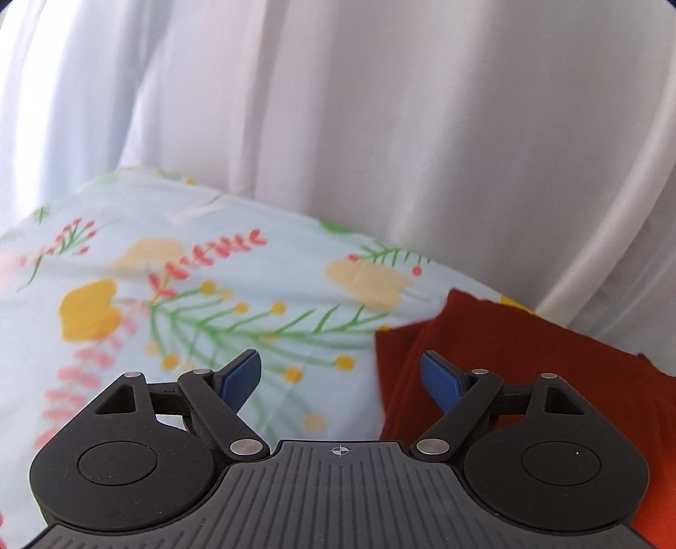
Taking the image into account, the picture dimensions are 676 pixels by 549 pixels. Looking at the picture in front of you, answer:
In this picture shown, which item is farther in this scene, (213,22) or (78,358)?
(213,22)

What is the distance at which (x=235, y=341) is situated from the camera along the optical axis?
0.621ft

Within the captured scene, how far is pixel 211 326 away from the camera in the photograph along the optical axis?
0.192 metres

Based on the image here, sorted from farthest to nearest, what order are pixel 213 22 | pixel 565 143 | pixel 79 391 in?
1. pixel 213 22
2. pixel 565 143
3. pixel 79 391

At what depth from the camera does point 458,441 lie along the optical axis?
61 millimetres

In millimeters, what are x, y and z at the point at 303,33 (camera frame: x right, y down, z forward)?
(-32, -235, 231)

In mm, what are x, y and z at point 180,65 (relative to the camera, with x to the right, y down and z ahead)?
(-187, -255, 275)

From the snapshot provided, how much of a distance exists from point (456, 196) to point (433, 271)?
76mm

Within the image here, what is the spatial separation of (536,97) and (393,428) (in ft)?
0.933

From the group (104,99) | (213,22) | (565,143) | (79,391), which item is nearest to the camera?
(79,391)

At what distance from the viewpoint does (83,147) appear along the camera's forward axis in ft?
1.032

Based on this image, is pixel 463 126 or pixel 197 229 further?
pixel 197 229

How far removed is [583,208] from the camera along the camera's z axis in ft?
0.769

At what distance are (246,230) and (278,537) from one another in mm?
267

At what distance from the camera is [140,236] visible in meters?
0.245

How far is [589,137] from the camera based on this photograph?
196 mm

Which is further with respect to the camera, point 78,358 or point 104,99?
point 104,99

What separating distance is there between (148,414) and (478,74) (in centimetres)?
30.2

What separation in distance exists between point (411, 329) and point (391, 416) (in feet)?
0.241

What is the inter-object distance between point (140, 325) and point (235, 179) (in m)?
0.215

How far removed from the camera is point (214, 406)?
7.5cm

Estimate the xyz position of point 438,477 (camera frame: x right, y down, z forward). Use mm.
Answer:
(20, 39, 50)

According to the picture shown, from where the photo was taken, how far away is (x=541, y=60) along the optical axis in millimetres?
176
